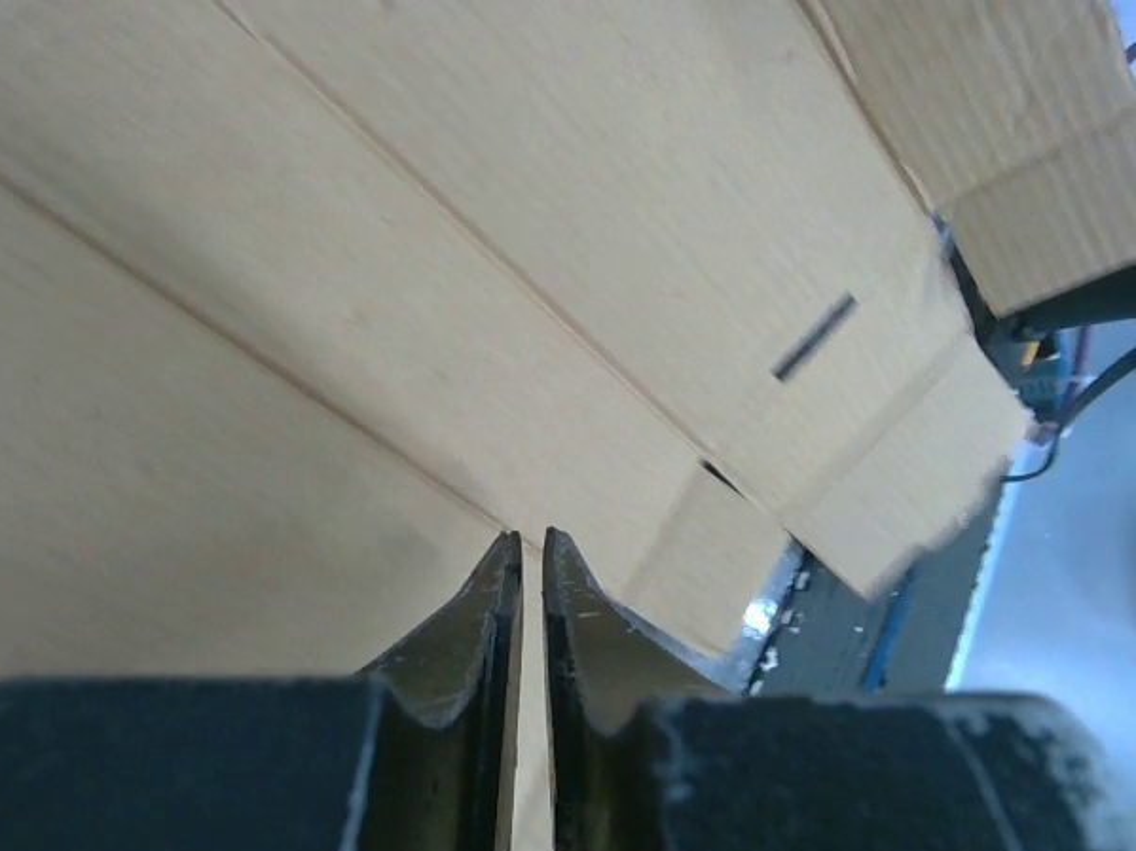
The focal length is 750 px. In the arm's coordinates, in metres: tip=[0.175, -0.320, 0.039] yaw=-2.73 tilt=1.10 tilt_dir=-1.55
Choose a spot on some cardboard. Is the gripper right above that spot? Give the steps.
Cardboard: pixel (1004, 103)
Spot straight below the gripper: (451, 551)
Offset right in the image ≈ 0.125 m
Offset up in the image ≈ 0.119 m
Image right, in the arm's axes = (cos(yaw), sin(yaw)) = (cos(-2.73), sin(-2.73)) = (-0.916, -0.400)
Image up, in the arm's axes = (-sin(yaw), cos(yaw)) = (0.400, -0.916)
Move = offset right × image right + offset up × image up = 0.125 × (-0.916, -0.400) + 0.119 × (0.400, -0.916) = (-0.067, -0.159) m
Target = tip + move = (0.175, -0.320) + (-0.067, -0.159) = (0.108, -0.479) m
Length of the move = √((-0.067)² + (-0.159)²) = 0.173 m
Lined up (within 0.02 m)? 0.173 ≥ 0.02, so no
